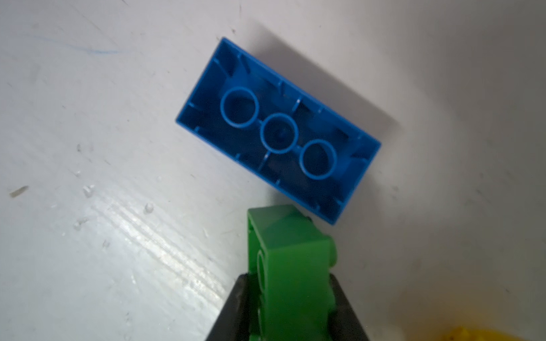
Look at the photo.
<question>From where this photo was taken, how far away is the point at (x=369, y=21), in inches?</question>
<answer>3.6 inches</answer>
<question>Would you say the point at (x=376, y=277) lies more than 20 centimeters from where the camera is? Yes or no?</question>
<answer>No</answer>
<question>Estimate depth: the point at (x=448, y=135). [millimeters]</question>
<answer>95 millimeters</answer>
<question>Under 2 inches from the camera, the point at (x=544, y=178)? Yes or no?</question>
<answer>No</answer>
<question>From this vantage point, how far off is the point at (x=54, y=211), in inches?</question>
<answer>4.1 inches</answer>
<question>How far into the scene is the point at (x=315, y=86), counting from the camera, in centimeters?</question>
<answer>9.5 centimeters</answer>
